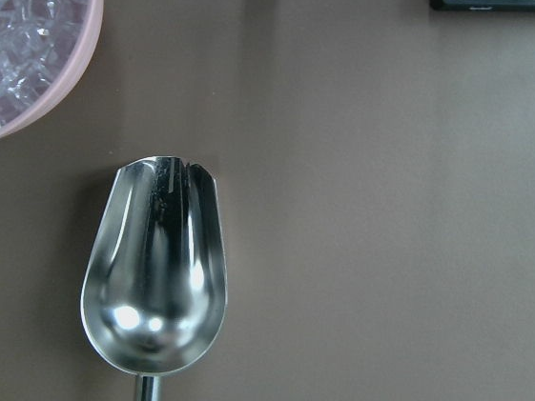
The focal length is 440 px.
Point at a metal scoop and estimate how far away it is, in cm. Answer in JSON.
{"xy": [153, 303], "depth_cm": 30.2}
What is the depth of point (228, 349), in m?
0.339
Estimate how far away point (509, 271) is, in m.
0.343
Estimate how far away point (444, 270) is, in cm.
34.2
